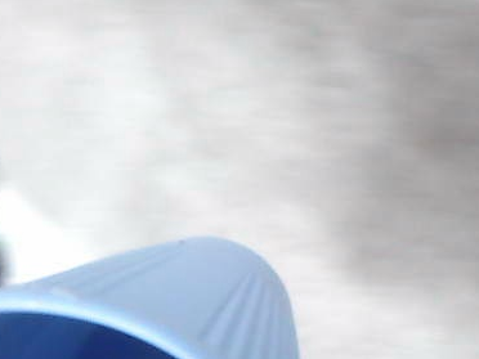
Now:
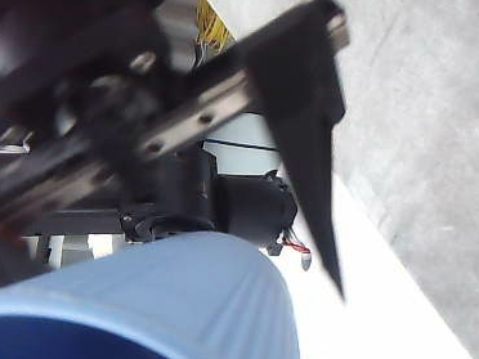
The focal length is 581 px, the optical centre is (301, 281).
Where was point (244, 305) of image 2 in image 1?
moved
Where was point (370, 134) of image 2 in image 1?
[84, 179]
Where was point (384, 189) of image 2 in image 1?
[105, 234]
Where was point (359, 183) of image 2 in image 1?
[81, 229]
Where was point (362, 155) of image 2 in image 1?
[79, 200]
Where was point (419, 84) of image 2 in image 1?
[122, 128]
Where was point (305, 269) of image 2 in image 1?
hidden
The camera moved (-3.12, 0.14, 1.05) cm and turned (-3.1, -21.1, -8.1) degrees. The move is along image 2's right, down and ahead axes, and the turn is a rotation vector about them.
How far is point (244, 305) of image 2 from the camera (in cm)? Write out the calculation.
Match in image 1: it moved, so can't triangulate
Depth by eye ≈ 12.1 cm
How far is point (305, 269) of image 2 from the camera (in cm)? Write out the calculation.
Match in image 1: hidden, so can't triangulate
Depth by eye ≈ 48.5 cm
